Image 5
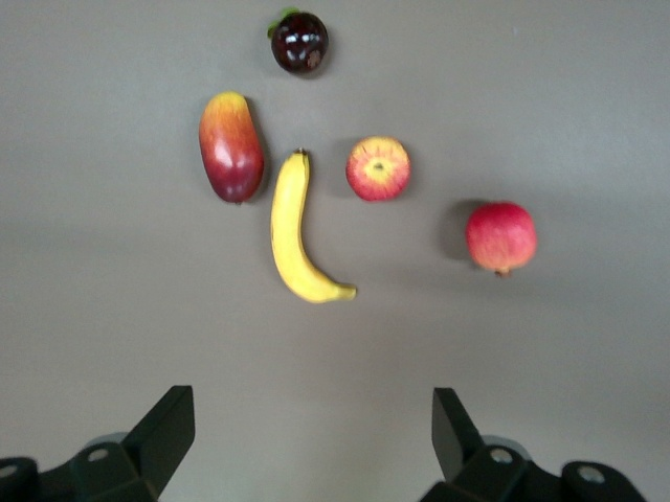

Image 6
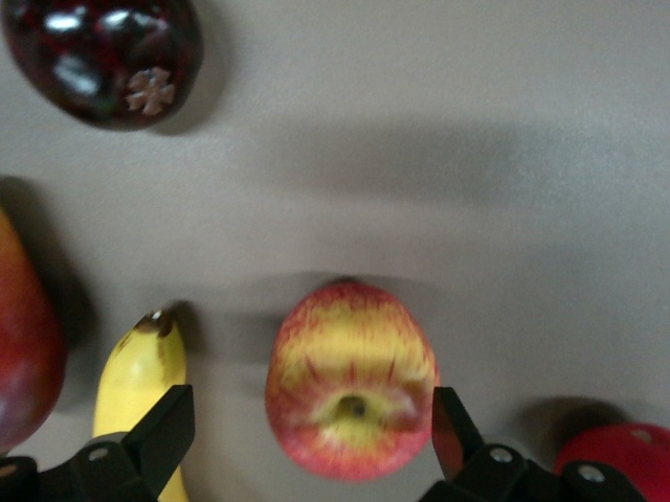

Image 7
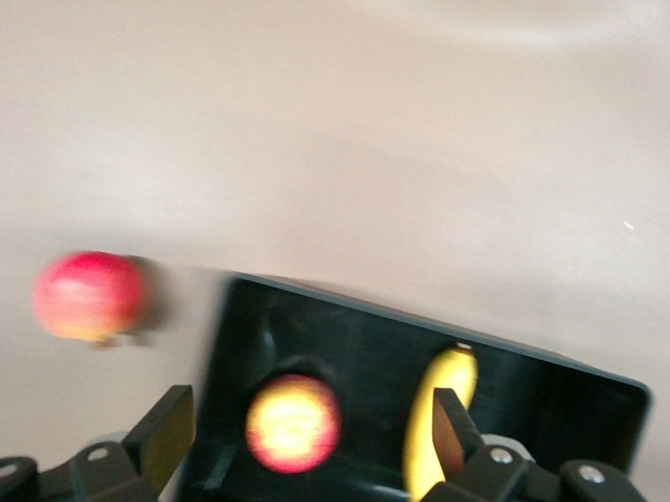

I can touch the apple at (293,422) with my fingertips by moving 1 in to the left, 3 in down and 6 in forward.
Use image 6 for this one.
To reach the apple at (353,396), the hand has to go right.
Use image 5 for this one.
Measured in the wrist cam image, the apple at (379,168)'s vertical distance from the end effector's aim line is 5 in up.
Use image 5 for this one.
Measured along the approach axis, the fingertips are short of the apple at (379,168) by 11 in.
